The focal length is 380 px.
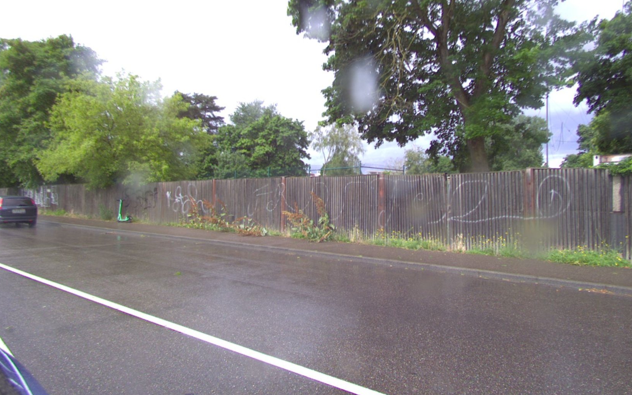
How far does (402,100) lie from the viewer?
1566cm

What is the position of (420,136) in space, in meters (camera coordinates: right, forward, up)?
(5.54, 20.18, 3.15)

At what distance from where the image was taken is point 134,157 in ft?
69.0

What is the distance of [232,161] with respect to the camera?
196ft

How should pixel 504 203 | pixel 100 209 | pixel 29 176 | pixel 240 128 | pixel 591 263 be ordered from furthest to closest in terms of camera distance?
pixel 240 128
pixel 29 176
pixel 100 209
pixel 504 203
pixel 591 263

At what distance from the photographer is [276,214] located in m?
14.1

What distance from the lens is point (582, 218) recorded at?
8457 mm

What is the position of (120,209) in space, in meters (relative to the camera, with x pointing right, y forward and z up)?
(-10.08, 20.03, -0.57)

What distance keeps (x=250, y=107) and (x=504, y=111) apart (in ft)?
216

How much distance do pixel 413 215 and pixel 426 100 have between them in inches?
408

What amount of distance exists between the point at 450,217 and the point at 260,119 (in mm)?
66170

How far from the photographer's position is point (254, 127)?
69381 mm

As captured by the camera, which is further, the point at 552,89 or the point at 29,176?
the point at 29,176

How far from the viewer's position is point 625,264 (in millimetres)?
7711

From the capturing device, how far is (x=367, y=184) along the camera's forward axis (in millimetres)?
11753

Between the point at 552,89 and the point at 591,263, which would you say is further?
the point at 552,89

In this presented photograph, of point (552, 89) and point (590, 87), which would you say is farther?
point (590, 87)

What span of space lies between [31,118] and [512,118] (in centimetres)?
2994

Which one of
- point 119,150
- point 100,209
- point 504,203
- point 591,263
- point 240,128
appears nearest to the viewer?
point 591,263

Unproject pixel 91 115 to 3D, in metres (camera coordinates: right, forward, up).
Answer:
(-11.25, 19.31, 4.02)

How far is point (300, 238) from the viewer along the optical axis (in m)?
12.9

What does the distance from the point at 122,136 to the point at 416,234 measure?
16.4 m

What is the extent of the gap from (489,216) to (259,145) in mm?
62573
